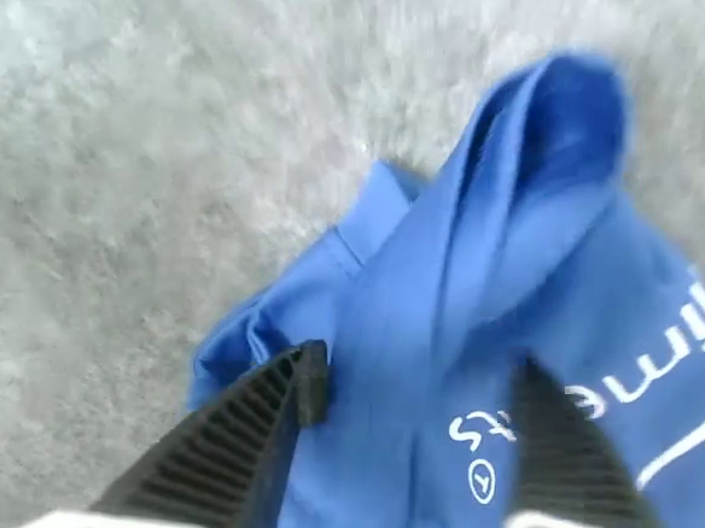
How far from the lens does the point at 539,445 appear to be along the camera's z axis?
94 mm

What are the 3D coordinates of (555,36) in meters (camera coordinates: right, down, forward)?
(0.053, -0.059, 0.141)

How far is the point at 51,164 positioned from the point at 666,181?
169 mm

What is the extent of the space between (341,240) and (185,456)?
0.232ft

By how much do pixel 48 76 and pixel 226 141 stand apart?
0.048 m

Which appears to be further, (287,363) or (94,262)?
(94,262)

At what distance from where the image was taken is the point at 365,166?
5.95 inches

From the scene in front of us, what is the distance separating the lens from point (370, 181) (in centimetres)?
14.7

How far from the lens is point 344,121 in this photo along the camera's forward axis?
0.148 m

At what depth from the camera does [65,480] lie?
0.585 ft

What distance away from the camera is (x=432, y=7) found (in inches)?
5.52

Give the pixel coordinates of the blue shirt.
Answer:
(534, 220)

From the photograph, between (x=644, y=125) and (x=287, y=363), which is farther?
(x=644, y=125)

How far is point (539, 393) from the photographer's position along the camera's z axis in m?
0.109

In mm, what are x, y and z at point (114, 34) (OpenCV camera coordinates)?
(-61, -58, 141)

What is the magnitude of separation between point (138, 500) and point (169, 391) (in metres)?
0.094

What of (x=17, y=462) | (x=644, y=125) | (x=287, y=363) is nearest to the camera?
(x=287, y=363)

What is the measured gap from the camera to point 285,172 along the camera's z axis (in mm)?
151
